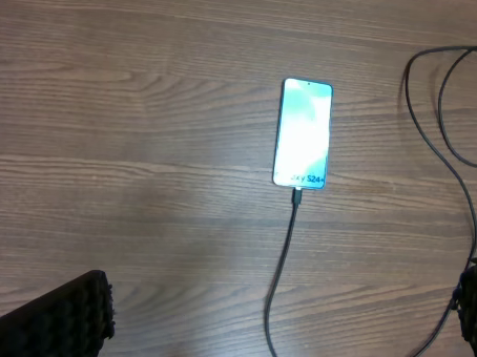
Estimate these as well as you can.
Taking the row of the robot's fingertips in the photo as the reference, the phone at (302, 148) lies above it.
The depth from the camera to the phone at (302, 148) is 489 millimetres.
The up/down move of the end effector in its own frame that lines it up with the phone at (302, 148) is 117 millimetres down.
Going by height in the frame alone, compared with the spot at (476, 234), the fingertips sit lower.
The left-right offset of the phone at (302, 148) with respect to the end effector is 37 millimetres to the right.
